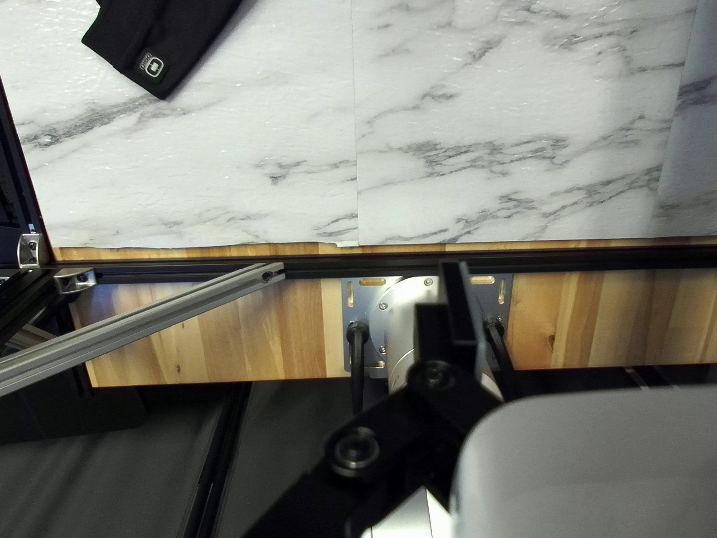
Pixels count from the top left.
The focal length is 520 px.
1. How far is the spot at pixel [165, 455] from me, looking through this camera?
Around 95.3 centimeters
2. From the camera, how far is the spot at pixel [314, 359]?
Around 60.8 centimeters
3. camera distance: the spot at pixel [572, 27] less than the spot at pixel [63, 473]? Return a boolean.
True
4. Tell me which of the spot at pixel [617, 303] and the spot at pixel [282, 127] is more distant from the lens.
The spot at pixel [617, 303]
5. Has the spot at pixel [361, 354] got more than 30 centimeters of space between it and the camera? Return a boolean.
True
